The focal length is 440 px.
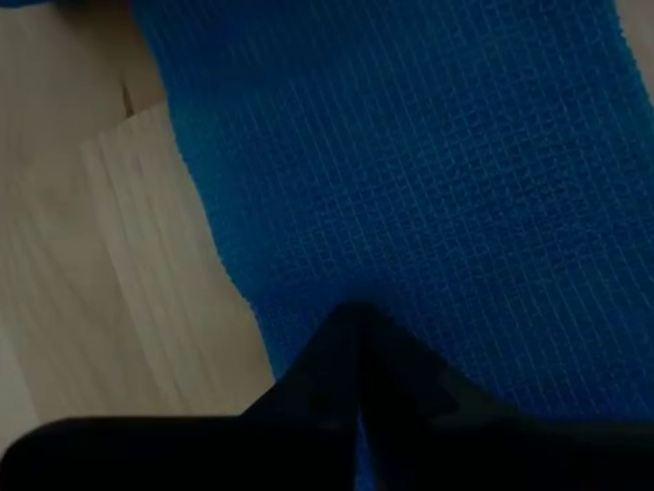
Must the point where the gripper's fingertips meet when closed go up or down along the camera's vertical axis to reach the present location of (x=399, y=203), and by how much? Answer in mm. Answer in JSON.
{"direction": "up", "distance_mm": 29}

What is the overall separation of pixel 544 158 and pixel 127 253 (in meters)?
0.105

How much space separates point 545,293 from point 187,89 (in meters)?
0.098

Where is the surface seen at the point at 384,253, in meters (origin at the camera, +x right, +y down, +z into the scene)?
(0.014, 0.002, 0.106)

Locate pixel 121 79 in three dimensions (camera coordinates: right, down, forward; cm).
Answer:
(-5.4, -4.3, 11.4)

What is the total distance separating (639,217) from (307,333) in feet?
0.256

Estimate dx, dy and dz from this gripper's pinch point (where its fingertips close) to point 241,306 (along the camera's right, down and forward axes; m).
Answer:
(-0.029, -0.004, 0.004)

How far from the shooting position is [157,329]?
11.8 cm

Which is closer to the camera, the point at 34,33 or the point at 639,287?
the point at 639,287

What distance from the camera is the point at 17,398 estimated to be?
5.05 inches

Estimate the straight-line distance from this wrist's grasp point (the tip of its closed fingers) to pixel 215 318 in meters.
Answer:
0.037

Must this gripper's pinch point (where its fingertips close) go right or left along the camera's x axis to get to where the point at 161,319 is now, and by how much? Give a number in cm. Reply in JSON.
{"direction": "left", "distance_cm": 5.2}

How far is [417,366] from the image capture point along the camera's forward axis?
7.3 centimetres

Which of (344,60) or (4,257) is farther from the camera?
(4,257)

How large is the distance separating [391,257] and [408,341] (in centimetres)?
2.7

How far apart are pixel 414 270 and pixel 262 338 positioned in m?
0.042

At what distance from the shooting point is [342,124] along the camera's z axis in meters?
0.104

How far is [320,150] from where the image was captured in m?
0.106

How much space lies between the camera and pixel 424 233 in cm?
10.4

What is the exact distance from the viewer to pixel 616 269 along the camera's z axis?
3.79 inches

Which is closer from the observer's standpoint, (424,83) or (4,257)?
(424,83)

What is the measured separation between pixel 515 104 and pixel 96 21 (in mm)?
107

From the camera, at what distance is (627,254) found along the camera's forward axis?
0.096 metres

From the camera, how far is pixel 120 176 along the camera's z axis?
4.58 inches

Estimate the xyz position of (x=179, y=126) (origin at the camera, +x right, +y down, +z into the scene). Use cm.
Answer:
(-3.8, -3.0, 11.2)
